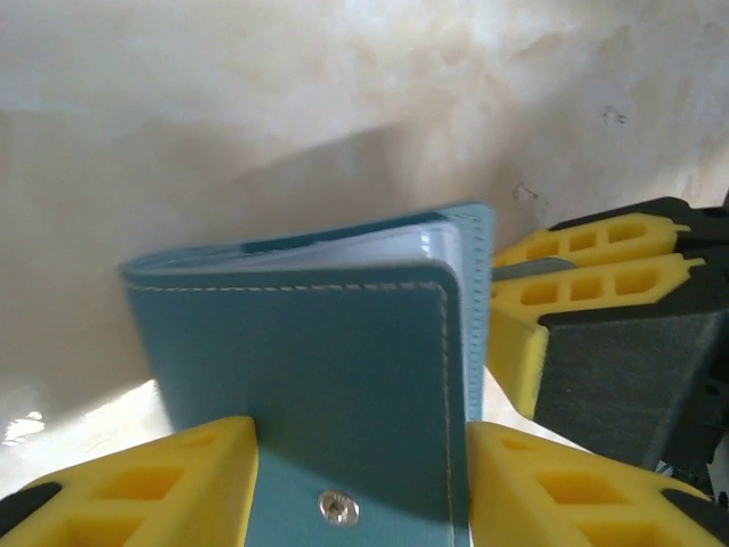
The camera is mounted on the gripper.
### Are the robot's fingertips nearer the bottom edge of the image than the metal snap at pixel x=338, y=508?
No.

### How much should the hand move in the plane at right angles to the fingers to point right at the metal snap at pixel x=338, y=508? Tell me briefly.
Translate 0.004m to the left and 0.011m down.

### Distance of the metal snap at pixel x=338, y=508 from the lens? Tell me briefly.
Looks like 0.092m.

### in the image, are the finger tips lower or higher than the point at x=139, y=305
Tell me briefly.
The finger tips are lower in the image.

